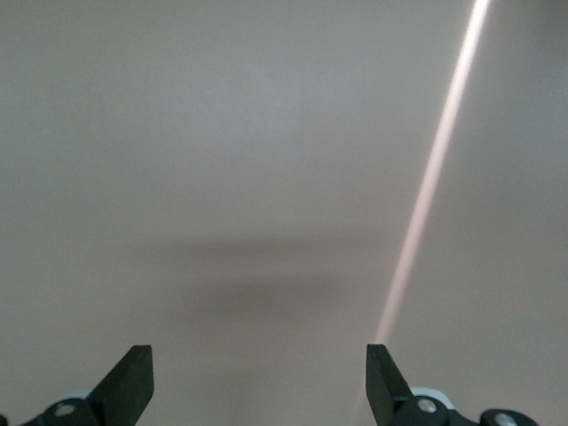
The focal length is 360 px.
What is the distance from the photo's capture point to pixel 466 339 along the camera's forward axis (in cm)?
60.9

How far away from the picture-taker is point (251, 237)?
56.8cm

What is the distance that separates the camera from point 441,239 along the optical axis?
581 millimetres

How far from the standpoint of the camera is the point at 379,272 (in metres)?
0.58

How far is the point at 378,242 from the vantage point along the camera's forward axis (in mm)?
578

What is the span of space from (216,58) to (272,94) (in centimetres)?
9.6

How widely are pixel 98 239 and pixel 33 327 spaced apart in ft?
0.60

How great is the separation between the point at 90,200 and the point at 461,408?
0.71 m

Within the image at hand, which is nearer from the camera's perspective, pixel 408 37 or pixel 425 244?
pixel 408 37

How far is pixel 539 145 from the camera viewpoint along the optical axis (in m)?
0.56

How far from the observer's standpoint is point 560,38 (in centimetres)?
54.2

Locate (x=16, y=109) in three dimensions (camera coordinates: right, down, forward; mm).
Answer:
(-391, -152, 526)

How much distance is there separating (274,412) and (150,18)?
65.0 centimetres

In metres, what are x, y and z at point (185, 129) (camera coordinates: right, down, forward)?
(-0.147, -0.124, 0.540)

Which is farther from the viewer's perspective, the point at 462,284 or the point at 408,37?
the point at 462,284

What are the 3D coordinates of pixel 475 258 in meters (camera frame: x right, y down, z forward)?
(0.312, 0.074, 0.588)

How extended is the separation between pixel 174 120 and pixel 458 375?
2.058 ft

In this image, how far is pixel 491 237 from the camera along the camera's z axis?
0.58m

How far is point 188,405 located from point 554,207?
0.68 meters

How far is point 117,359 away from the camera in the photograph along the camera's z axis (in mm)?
588
